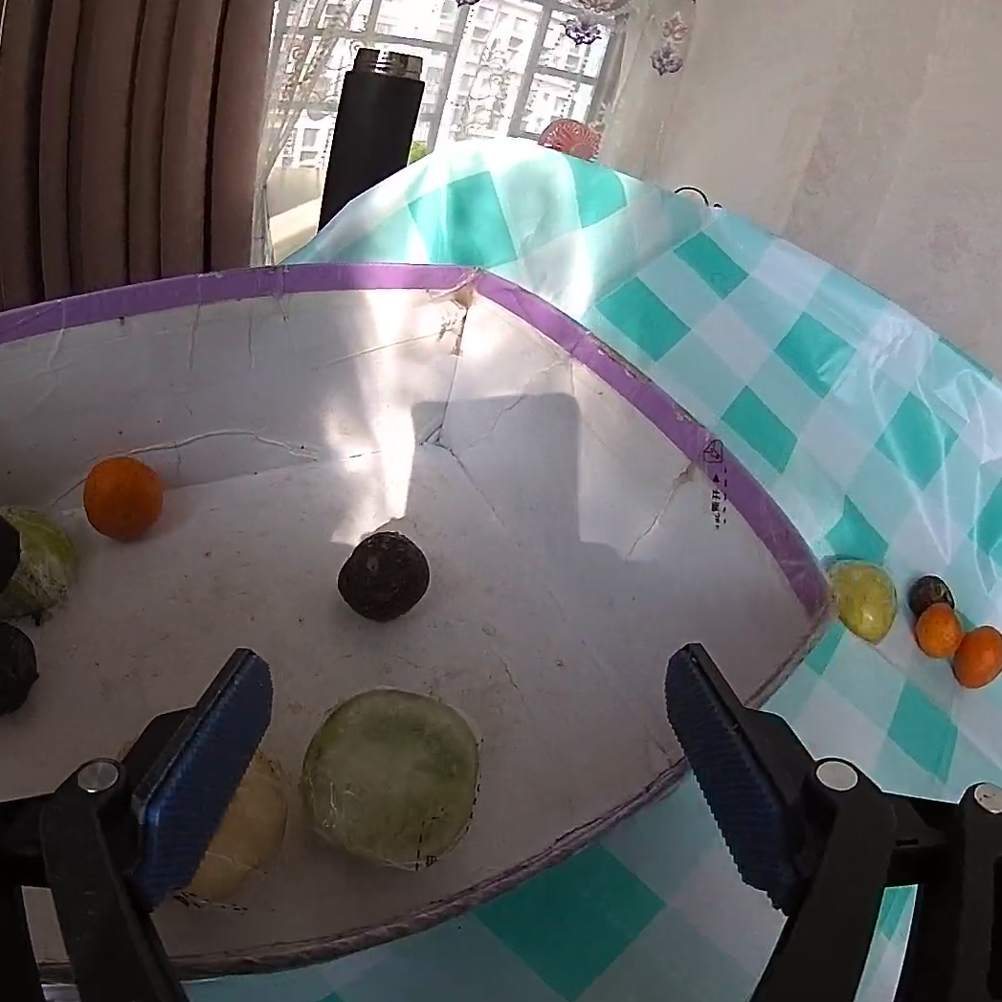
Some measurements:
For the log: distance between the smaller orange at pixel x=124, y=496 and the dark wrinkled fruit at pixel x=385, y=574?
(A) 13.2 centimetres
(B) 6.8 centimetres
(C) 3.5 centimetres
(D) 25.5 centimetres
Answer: (A) 13.2 centimetres
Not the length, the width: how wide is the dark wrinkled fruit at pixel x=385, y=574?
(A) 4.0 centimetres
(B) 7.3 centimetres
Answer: (A) 4.0 centimetres
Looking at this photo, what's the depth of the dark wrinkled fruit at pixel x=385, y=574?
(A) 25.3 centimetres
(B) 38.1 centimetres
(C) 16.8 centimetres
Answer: (A) 25.3 centimetres
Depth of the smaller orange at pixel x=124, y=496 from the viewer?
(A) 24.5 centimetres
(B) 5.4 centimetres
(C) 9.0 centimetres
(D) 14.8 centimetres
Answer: (A) 24.5 centimetres
